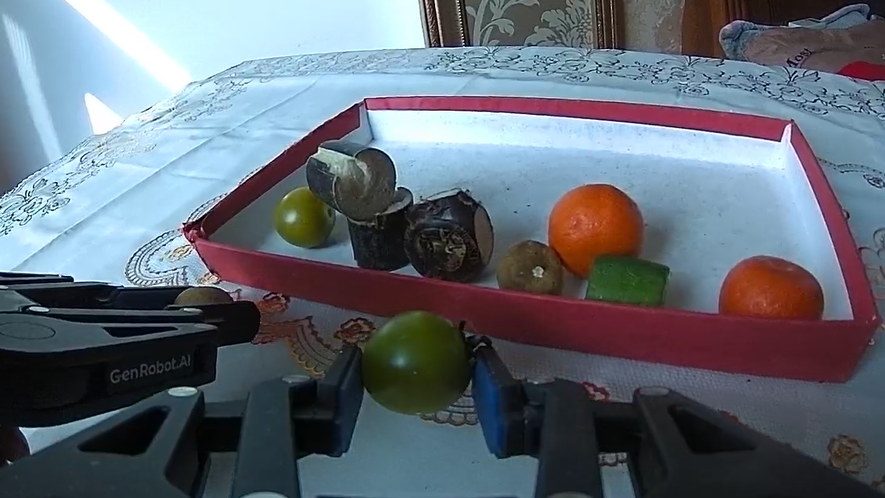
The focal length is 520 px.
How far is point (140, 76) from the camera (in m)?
0.891
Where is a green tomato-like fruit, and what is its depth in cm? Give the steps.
Position in the image: (415, 362)
Edges: (412, 312), (420, 415)
Apparent size = √((420 − 412)² + (415 − 312)²) = 103 px
Actual size ≈ 2.8 cm
Distance = focal length × actual size / apparent size = 520 × 2.8 / 103 = 14.1 cm
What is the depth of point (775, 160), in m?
0.278
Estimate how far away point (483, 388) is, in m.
0.117
